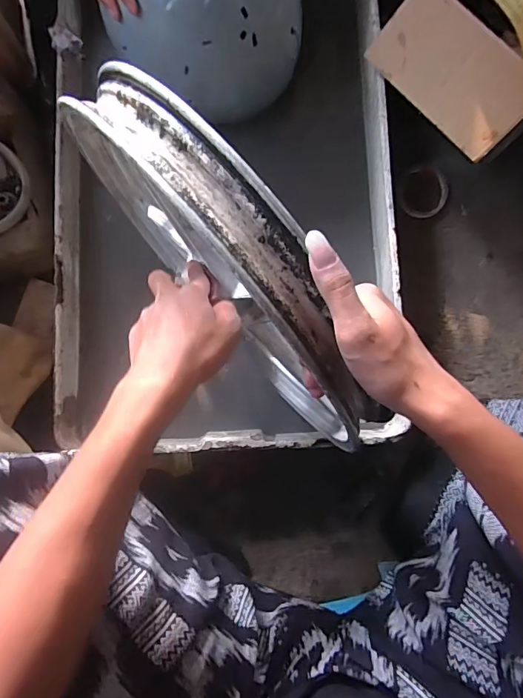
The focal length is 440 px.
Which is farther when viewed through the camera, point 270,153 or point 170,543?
point 270,153

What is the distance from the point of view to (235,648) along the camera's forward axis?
0.415 meters

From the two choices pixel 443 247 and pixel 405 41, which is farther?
pixel 443 247

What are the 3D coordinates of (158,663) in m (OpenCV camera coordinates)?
(-0.083, 0.255, 0.358)

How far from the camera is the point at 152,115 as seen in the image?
12.03 inches

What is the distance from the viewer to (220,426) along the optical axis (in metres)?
0.657

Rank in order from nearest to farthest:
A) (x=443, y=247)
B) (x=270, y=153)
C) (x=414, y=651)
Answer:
(x=414, y=651) → (x=443, y=247) → (x=270, y=153)

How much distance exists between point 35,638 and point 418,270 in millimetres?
676

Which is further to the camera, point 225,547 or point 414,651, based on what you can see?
point 225,547

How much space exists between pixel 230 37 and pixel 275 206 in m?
0.409

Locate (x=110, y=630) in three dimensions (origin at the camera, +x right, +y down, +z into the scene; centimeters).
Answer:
(-11.9, 22.2, 34.8)

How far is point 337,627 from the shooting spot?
460 mm

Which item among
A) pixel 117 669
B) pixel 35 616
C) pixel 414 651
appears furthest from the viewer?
pixel 414 651

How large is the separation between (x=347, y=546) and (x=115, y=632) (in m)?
0.428

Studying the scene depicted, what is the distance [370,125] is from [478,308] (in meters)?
0.338

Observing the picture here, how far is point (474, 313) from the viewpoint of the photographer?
0.721 meters

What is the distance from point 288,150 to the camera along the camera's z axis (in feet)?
2.844

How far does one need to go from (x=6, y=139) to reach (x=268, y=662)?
2.498 ft

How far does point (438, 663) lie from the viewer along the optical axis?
1.250 ft

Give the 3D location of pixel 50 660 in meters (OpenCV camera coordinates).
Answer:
(-0.128, 0.189, 0.267)

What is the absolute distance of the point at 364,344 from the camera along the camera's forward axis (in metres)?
0.272

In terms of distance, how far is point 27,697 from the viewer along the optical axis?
257mm

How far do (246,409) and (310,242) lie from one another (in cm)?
41.6
